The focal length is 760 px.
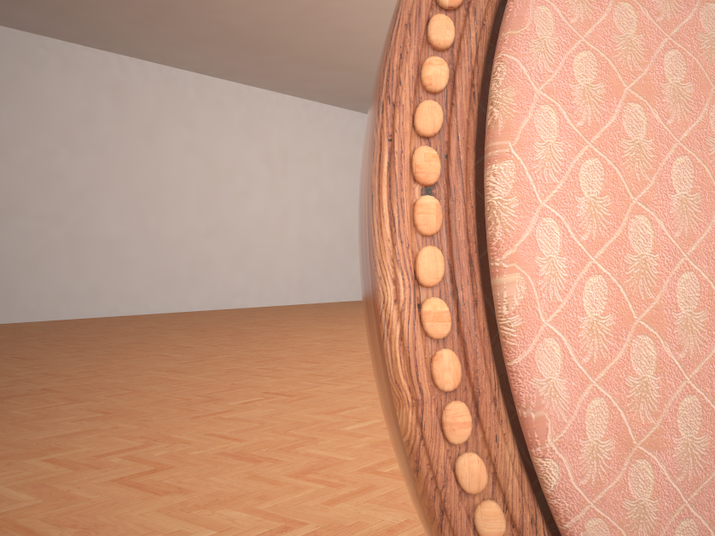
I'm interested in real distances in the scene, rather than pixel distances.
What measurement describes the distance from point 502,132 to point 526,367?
0.21 feet

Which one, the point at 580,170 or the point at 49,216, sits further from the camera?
the point at 49,216

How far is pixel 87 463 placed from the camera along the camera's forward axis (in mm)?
2846

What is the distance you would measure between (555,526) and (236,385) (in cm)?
454

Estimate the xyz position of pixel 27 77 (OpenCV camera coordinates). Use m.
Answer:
(-4.54, -2.64, 10.48)

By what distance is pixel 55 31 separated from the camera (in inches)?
411

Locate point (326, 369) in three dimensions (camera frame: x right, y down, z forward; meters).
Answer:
(-0.22, 0.71, 5.34)

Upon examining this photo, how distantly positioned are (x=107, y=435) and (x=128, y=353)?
3300 millimetres

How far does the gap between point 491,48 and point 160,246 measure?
12320 millimetres

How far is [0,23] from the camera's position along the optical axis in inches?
397

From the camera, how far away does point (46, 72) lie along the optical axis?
10.7m

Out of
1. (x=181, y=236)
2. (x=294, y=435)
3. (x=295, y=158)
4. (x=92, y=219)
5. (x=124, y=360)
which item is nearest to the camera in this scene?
(x=294, y=435)

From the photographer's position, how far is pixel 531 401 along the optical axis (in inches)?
8.0

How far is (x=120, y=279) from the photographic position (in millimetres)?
11592

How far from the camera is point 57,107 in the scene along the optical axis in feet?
35.5

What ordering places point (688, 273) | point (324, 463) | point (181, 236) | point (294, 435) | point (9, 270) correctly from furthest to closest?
point (181, 236) > point (9, 270) > point (294, 435) > point (324, 463) > point (688, 273)

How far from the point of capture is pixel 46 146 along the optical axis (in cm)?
1069

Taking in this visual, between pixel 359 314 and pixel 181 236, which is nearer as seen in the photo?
pixel 359 314

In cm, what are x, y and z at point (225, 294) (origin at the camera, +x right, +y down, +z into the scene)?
(-229, 46, 1318)

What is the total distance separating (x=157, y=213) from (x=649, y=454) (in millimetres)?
12377

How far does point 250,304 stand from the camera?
44.7 ft

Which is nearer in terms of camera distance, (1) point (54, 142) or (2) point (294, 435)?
(2) point (294, 435)

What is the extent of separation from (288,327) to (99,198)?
4.16 metres
